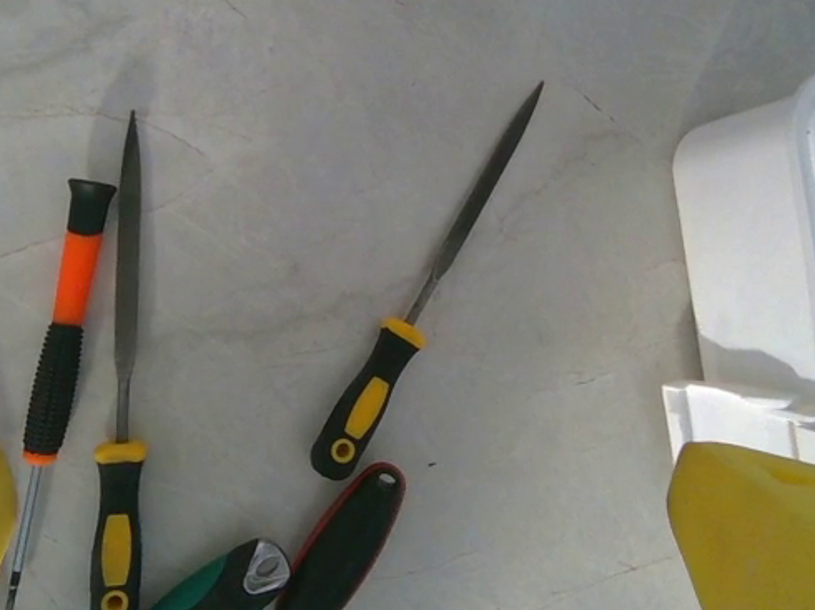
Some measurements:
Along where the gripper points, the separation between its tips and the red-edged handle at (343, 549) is 8.6 centimeters.
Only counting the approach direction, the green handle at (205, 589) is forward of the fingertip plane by 7.3 centimeters.
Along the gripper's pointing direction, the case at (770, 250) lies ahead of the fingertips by 13.2 centimeters.
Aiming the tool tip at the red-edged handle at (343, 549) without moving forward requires 0.2 centimeters to the right and 12.5 centimeters down.
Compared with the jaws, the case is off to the right.
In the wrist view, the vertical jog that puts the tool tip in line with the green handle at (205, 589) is 12.8 centimeters down.
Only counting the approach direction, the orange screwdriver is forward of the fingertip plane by 11.1 centimeters.
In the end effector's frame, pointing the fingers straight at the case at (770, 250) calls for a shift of 15.1 centimeters to the right and 3.2 centimeters down.
